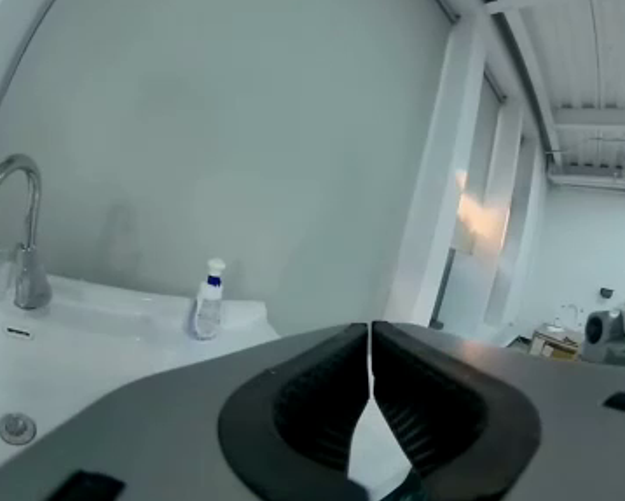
[request] How much distance separates the camera from the spot at <480, 308> in m? Digits only.
[reply] 1.76
[request] In three-dimensional space, how far apart are the spot at <479, 49> and the spot at <447, 86> in m? Digits only.
[reply] 0.36
[request] Where along the depth axis is the spot at <447, 86>, counting from the camera in m? Digits only.
[reply] 1.10
